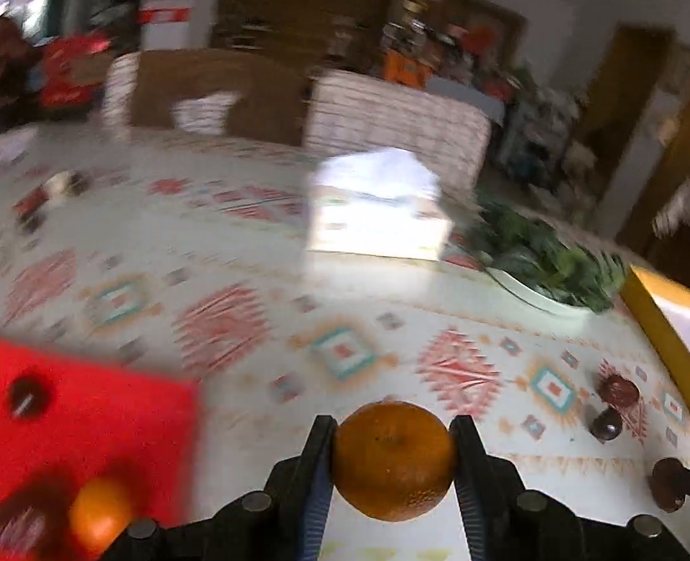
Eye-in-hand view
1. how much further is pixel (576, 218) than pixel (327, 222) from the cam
~248.3 centimeters.
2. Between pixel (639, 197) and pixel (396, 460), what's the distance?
~300.2 centimeters.
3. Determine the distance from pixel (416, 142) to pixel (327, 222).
~57.5 centimeters.
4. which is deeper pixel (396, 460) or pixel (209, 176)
Pixel (209, 176).
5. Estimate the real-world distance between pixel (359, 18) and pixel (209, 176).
~352.2 centimeters.
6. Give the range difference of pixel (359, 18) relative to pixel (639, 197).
~92.3 centimeters.
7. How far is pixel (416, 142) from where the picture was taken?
~83.7 centimeters.
